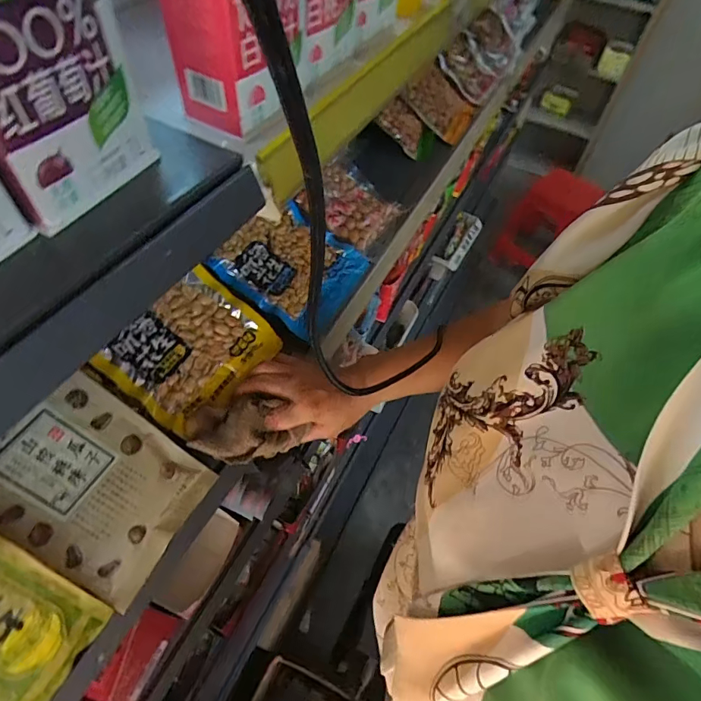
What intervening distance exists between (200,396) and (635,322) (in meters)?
0.395

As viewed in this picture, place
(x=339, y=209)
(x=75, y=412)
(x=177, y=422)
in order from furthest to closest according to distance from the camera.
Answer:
1. (x=339, y=209)
2. (x=177, y=422)
3. (x=75, y=412)

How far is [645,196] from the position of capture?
232 millimetres

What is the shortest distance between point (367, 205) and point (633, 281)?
48.0 centimetres

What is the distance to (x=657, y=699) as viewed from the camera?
16.2 cm

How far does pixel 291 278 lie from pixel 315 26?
272 millimetres

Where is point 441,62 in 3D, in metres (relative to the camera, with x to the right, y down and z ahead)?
(0.186, -0.592, 0.930)

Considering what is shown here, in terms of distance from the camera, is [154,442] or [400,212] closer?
[154,442]

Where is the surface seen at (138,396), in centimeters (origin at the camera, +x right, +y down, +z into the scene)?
(-20.8, 4.5, 44.3)

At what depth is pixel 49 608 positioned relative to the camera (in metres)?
0.327

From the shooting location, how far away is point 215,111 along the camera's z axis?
348 millimetres

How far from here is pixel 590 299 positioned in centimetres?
23.5

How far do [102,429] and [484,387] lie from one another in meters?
0.329

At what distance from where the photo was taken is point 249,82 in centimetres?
33.2

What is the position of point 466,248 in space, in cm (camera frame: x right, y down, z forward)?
(34.1, -30.0, 133.2)

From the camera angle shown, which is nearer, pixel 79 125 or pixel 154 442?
pixel 79 125

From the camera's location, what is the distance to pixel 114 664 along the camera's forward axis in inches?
18.51

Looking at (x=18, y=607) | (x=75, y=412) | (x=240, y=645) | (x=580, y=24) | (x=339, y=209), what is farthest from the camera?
(x=580, y=24)

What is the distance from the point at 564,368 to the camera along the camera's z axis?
0.239 meters

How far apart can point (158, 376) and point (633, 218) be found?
419mm

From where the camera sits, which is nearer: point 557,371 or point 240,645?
point 557,371

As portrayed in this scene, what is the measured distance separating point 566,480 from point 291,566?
1.158 meters

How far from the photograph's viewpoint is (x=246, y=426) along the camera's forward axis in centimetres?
43.5
